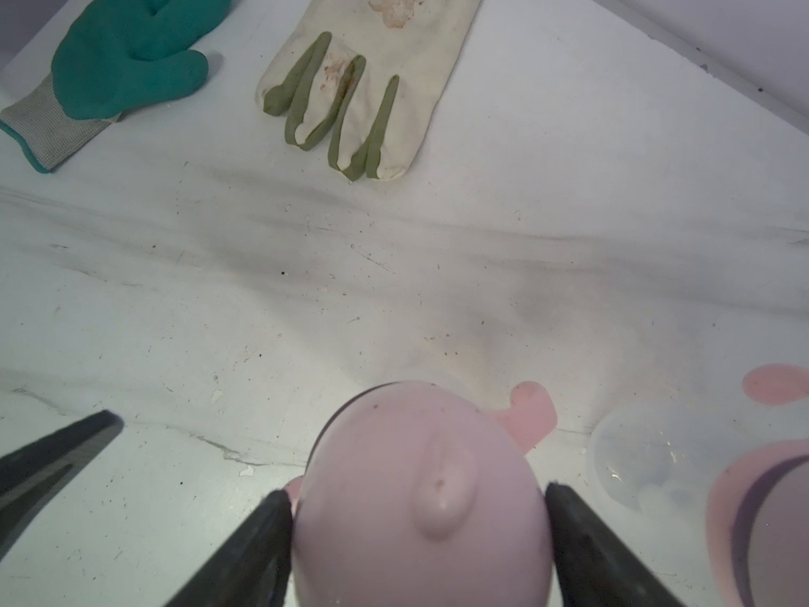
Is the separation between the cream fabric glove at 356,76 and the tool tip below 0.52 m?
yes

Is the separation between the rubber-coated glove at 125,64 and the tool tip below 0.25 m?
no

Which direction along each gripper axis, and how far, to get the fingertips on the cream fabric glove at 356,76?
left: 0.050 m, up: 0.111 m, forward: 0.268 m

